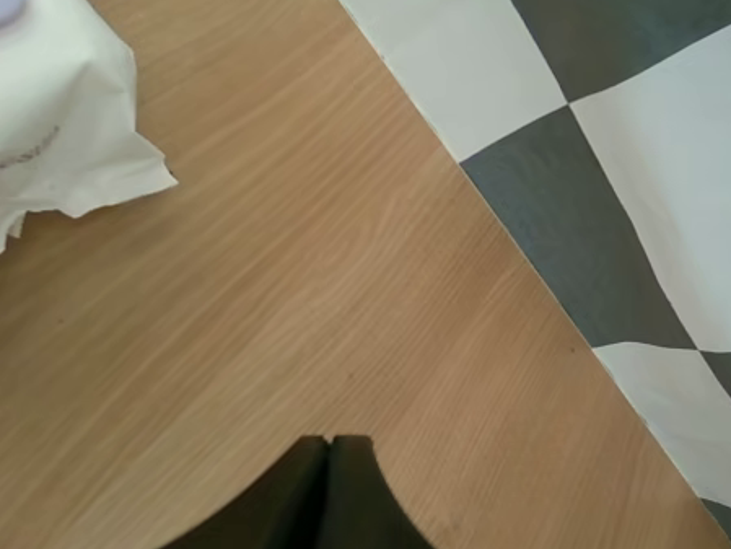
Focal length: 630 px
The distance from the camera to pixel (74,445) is 23.3 centimetres.
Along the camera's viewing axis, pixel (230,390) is 27.2 centimetres out.
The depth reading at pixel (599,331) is 40.2 centimetres.
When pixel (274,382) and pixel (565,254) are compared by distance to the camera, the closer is pixel (274,382).
